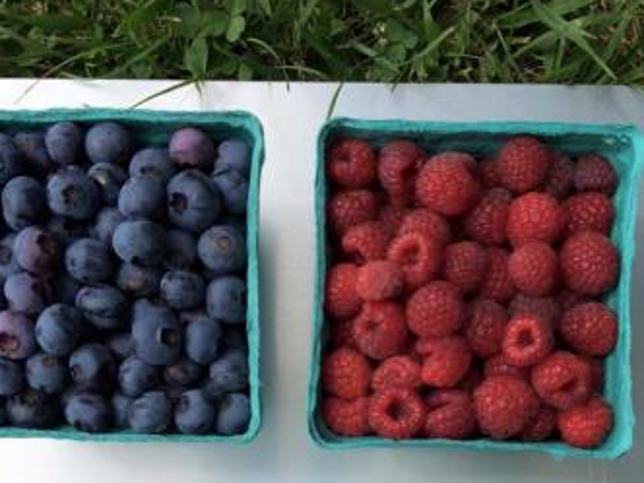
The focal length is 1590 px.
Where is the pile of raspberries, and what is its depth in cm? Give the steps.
Position in the image: (468, 291)
Edges: (410, 140), (515, 439)
Size in pixels = sqrt((515 - 410)**2 + (439 - 140)**2) = 317 px
Physical size ~ 10.7 cm
Depth = focal length * physical size / size in pixels = 1590 * 10.7 / 317 = 53.7 cm
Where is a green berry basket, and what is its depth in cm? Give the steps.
Position in the image: (480, 146)
Edges: (491, 449), (503, 123)
Size in pixels = sqrt((503 - 491)**2 + (449 - 123)**2) = 326 px
Physical size ~ 11.1 cm
Depth = focal length * physical size / size in pixels = 1590 * 11.1 / 326 = 54.1 cm
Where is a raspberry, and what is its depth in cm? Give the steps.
Position in the image: (505, 406)
Edges: (480, 429), (526, 383)
Size in pixels = sqrt((526 - 480)**2 + (429 - 383)**2) = 65 px
Physical size ~ 2.2 cm
Depth = focal length * physical size / size in pixels = 1590 * 2.2 / 65 = 53.8 cm
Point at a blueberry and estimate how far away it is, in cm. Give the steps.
Position in the image: (193, 200)
Edges: (185, 169), (200, 231)
Size in pixels = sqrt((200 - 185)**2 + (231 - 169)**2) = 64 px
Physical size ~ 2.1 cm
Depth = focal length * physical size / size in pixels = 1590 * 2.1 / 64 = 52.2 cm
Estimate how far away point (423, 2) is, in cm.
61.9
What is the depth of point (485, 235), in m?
0.544
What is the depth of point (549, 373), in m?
0.530
